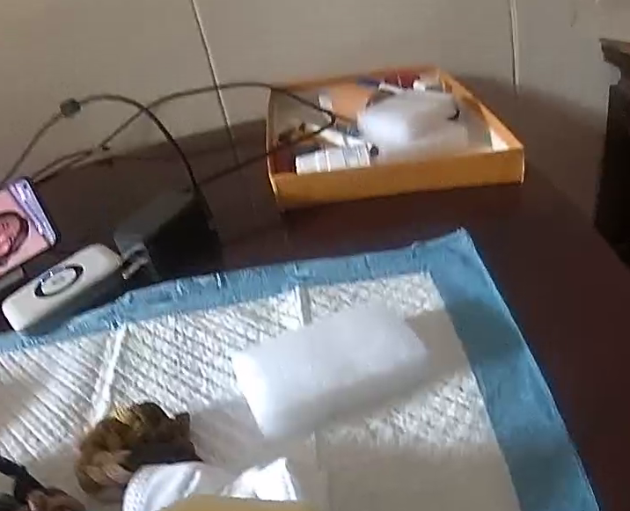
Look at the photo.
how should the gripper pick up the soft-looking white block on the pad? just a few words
gently, without squeezing hard
What's the distance from my viewpoint to the white foam block located at column 333, row 366? Measure in cm. Digits only.
25.5
Distance of the point at column 406, row 346 from the lens? Measure in cm. Digits only.
26.1
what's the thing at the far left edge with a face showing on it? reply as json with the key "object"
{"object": "phone"}
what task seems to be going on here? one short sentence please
someone seems to be sorting or picking up small items laid out on a pad on the table.
